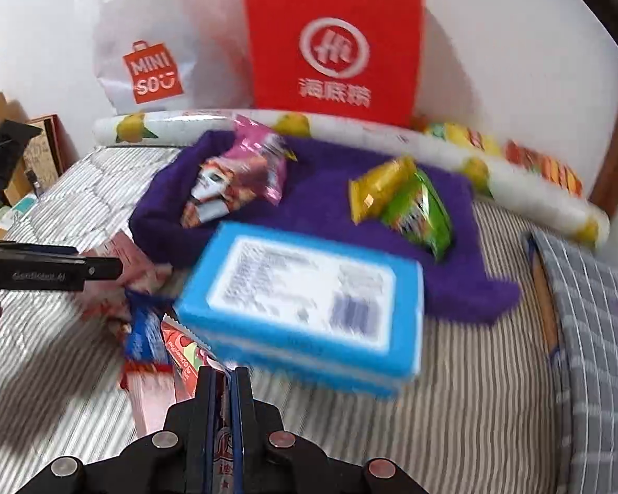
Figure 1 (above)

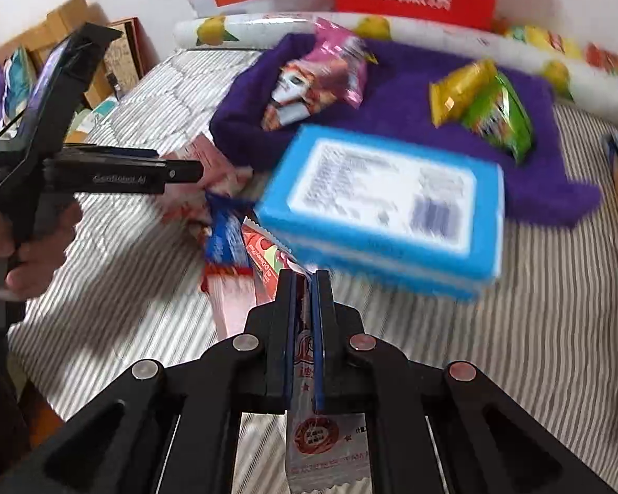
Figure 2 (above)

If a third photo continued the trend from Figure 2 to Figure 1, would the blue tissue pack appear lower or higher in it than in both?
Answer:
lower
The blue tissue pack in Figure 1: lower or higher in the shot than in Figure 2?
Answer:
lower
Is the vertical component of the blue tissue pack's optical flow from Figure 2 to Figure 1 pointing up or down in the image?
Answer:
down
